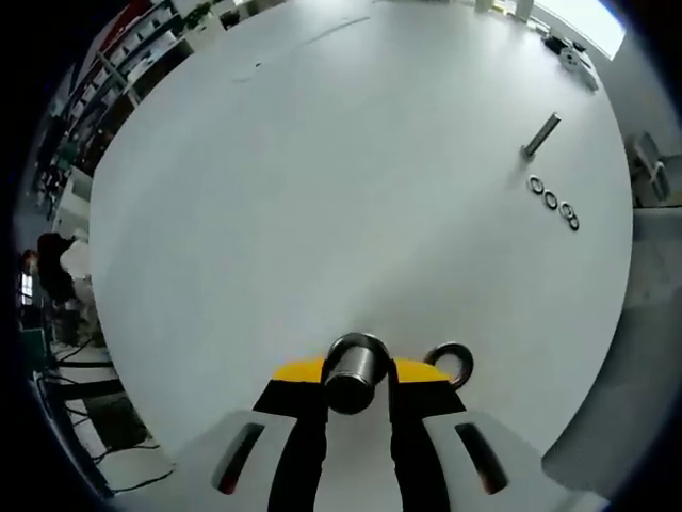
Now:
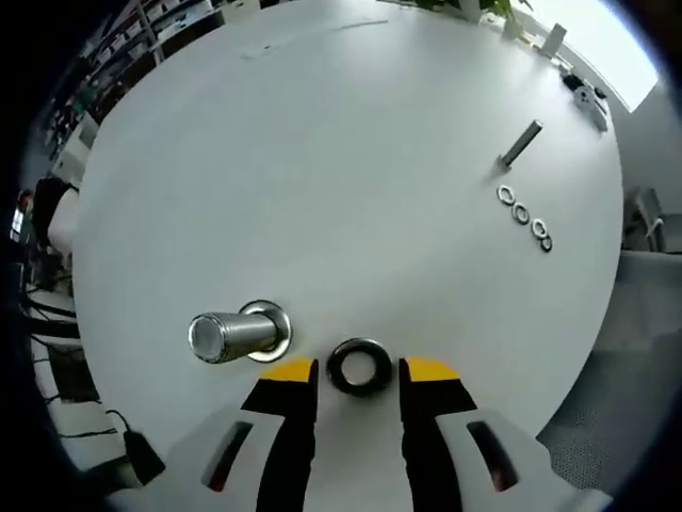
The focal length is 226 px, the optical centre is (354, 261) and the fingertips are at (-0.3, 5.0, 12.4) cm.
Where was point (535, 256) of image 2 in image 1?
[567, 237]
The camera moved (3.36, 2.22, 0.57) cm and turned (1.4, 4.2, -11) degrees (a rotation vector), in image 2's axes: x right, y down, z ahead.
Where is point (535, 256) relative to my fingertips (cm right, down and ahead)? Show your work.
Same point in image 1: (567, 237)
Lens distortion: too large to triangulate
Depth ~ 14.7 cm
Right of the camera ~ 15.4 cm
Down from the camera ~ -0.5 cm
Offset = (right, down, depth) - fingertips = (15.4, -0.5, 14.7) - (-0.3, 5.0, 12.4) = (15.7, -5.5, 2.3) cm
Between the fingers? no
